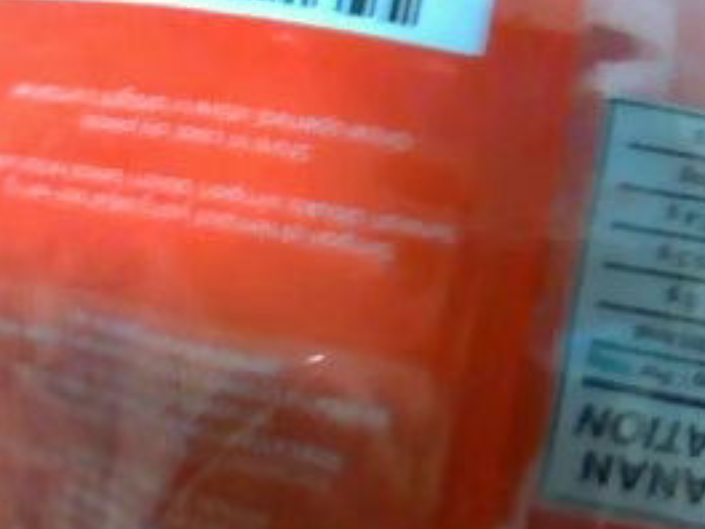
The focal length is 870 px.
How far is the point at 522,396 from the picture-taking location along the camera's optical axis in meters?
0.067

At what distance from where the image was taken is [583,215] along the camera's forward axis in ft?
0.225

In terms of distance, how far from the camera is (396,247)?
0.223 feet

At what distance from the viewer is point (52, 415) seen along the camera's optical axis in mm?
73

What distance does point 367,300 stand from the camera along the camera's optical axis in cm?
6.8

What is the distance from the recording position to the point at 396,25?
0.069 m

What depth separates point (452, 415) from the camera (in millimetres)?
67

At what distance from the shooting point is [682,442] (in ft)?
0.217

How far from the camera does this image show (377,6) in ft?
0.229

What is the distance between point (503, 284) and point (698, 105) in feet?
0.069

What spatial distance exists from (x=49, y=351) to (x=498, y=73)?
4.3cm

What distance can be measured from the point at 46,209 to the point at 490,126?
0.120ft

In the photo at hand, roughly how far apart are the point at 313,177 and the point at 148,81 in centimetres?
1.6

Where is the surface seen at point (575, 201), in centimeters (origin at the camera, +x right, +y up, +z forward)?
(1.7, 0.5, 6.9)

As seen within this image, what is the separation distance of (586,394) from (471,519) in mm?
13

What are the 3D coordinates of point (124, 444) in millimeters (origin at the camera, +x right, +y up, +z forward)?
(-19, -15, 71)

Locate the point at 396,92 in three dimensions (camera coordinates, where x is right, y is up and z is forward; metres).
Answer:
(0.003, 0.013, 0.069)

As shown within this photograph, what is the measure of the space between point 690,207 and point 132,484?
5.0cm
